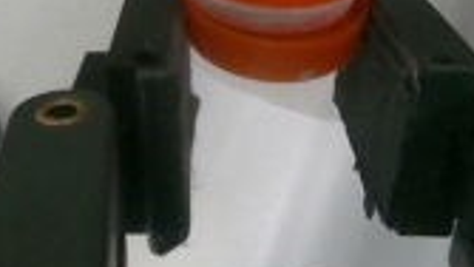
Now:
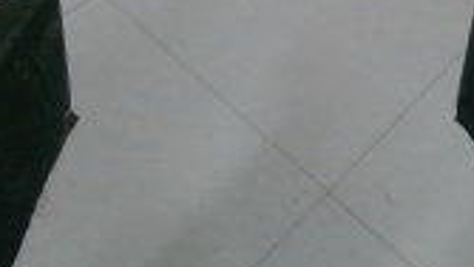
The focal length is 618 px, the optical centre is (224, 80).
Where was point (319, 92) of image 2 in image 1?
out of view
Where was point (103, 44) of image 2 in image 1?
out of view
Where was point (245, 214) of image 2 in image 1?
out of view
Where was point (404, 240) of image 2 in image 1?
out of view
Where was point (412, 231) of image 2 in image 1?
out of view
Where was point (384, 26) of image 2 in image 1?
out of view
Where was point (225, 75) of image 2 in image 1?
out of view
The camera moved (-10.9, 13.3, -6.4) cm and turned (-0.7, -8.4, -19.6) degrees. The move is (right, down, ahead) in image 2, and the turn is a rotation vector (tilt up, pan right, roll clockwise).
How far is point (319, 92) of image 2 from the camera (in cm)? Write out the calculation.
Same point in image 1: out of view, so can't triangulate
Estimated depth ~ 17.1 cm
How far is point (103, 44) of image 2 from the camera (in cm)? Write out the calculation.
Same point in image 1: out of view, so can't triangulate
Estimated depth ~ 17.9 cm
